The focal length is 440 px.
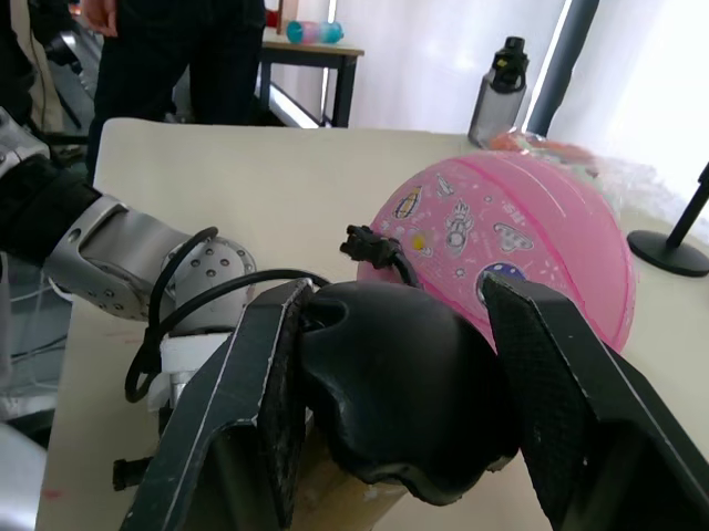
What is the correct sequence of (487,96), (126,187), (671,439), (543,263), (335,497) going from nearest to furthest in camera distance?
(671,439), (335,497), (543,263), (126,187), (487,96)

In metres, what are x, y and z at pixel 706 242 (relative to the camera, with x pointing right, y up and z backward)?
(0.529, 0.028, -0.640)

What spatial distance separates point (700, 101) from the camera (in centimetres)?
72.7

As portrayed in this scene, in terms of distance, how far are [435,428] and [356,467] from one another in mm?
14

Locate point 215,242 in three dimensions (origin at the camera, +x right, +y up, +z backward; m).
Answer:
(-0.086, 0.012, -0.276)

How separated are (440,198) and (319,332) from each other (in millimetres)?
177

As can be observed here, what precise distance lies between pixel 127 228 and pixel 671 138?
895 mm

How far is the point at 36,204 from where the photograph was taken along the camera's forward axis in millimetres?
242

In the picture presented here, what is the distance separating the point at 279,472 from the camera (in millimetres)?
63

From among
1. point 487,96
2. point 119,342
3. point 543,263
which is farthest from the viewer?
point 487,96

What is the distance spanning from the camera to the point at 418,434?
6.6 centimetres

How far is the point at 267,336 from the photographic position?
0.069 meters

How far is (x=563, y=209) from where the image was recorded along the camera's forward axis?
0.734 ft

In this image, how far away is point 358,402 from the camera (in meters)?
0.067

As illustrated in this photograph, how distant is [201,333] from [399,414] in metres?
0.189

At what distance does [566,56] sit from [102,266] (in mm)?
1012

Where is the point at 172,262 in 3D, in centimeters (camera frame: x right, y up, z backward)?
(-10.4, -0.1, -25.3)

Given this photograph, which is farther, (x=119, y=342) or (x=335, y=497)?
(x=119, y=342)

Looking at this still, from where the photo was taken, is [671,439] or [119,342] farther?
[119,342]

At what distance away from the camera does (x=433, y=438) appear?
0.218 feet

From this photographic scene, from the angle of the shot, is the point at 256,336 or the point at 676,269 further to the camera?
the point at 676,269

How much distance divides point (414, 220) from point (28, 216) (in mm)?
215

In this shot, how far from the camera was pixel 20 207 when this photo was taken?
23.9cm
